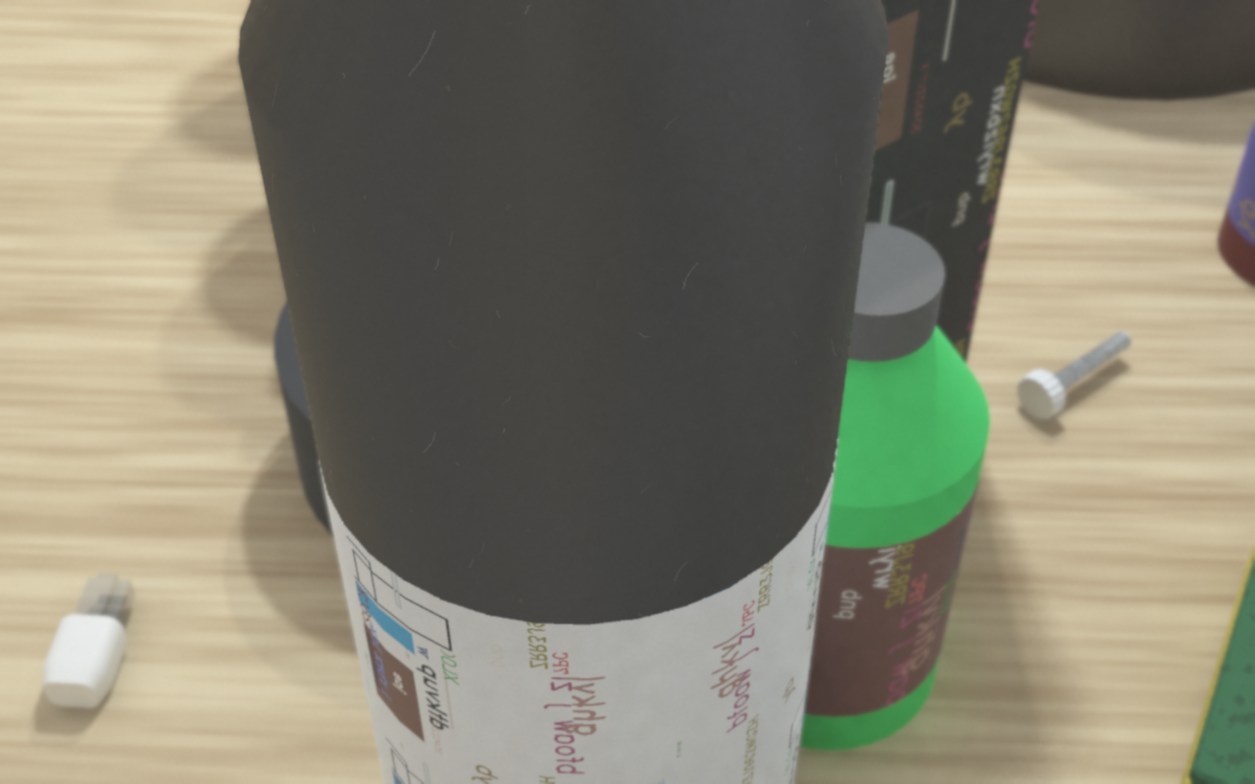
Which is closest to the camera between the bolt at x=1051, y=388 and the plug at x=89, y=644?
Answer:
plug
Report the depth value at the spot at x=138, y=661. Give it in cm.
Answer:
42.6
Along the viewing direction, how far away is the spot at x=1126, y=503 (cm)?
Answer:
46.5
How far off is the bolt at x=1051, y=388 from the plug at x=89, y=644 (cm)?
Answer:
28.2
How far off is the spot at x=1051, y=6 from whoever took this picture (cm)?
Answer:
59.4
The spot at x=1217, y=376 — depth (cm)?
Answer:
50.2
